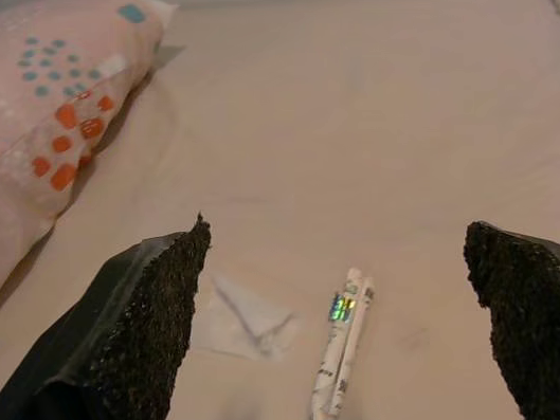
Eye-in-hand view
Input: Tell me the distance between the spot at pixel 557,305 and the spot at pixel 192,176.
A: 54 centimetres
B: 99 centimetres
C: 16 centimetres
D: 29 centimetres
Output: A
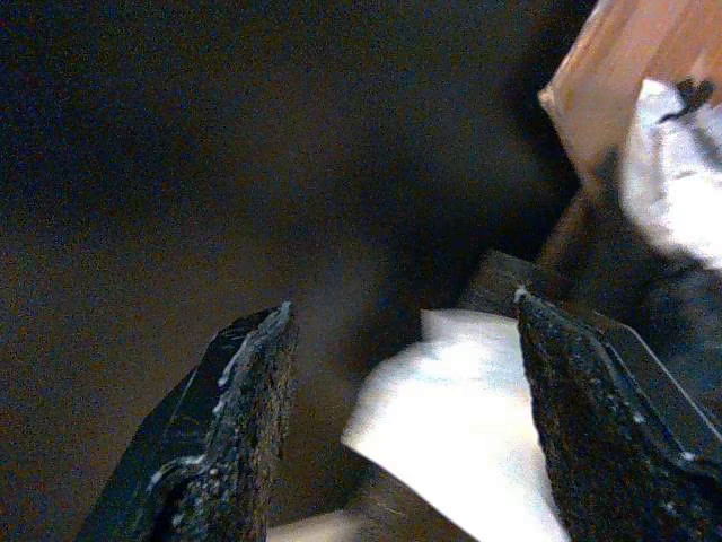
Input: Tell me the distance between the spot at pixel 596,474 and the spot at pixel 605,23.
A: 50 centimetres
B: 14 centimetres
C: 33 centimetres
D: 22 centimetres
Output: D
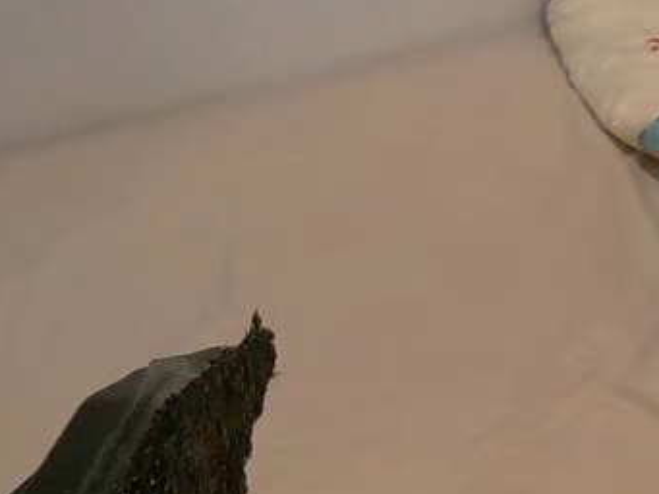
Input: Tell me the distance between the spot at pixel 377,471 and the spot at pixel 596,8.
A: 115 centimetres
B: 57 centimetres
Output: B
